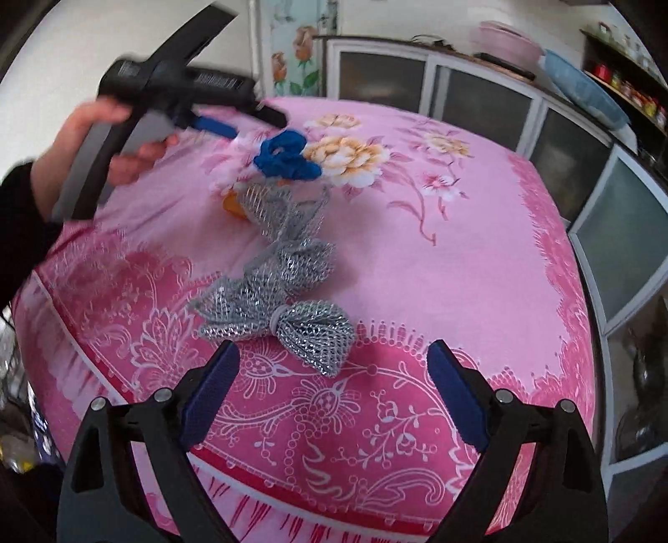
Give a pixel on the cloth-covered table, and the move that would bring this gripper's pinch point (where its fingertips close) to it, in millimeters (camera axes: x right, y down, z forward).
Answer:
[522,293], offset (174, -16, 62)

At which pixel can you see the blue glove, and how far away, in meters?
(284,159), 0.273 meters

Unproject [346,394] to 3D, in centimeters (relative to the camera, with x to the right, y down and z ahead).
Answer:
(0.8, 7.4, 14.3)

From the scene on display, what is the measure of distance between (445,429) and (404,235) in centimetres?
16.9

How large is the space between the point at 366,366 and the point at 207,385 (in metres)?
0.10

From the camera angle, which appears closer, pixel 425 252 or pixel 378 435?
pixel 378 435

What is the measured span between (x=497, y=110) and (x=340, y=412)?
1165mm

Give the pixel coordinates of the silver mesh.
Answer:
(284, 301)

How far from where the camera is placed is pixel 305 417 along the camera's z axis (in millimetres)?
133

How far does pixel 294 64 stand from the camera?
158.4cm

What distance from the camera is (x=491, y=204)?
277 millimetres

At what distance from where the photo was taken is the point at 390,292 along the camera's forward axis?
0.19 meters

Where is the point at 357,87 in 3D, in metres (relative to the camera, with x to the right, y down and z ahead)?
(0.105, -0.804, 0.913)

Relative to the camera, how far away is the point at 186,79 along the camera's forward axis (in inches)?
4.54

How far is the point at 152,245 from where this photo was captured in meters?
0.21

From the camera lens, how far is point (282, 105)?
0.48 m

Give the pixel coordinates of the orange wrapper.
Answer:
(232,206)

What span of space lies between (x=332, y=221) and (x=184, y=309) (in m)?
0.15

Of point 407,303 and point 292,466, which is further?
point 407,303

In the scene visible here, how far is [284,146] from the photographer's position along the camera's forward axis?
0.27 metres
